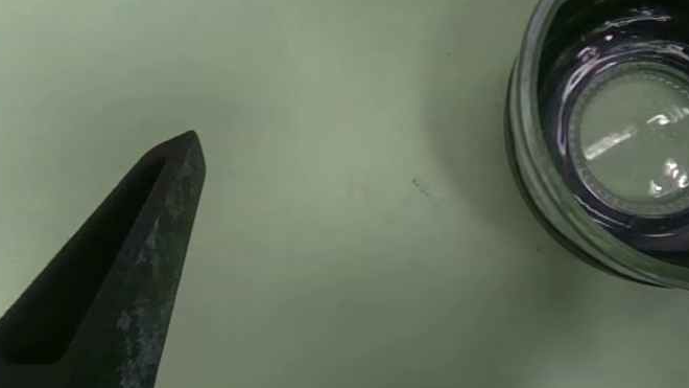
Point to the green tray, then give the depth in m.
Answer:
(47,5), 0.201 m

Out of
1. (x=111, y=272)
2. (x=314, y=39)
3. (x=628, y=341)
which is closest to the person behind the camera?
(x=111, y=272)

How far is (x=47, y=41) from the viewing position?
7.87 inches

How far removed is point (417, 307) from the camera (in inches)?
6.90

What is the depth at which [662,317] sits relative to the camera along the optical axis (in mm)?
166

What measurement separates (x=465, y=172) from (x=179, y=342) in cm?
8.8

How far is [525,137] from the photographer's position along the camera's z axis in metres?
0.13

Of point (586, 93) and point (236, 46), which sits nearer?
point (586, 93)

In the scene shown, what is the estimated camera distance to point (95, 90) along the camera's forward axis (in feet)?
0.64

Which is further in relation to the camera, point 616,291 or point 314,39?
point 314,39

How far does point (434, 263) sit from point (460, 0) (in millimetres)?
73

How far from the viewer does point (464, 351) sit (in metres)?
0.17

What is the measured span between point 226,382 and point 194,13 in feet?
0.34

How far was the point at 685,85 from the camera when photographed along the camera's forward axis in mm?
168

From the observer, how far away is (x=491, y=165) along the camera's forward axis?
0.581 feet

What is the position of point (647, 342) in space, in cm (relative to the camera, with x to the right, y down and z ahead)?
(7.7, 3.8, 16.6)

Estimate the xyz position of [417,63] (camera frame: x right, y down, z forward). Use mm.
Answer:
(20, -36, 183)

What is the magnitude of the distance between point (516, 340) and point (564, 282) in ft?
0.06
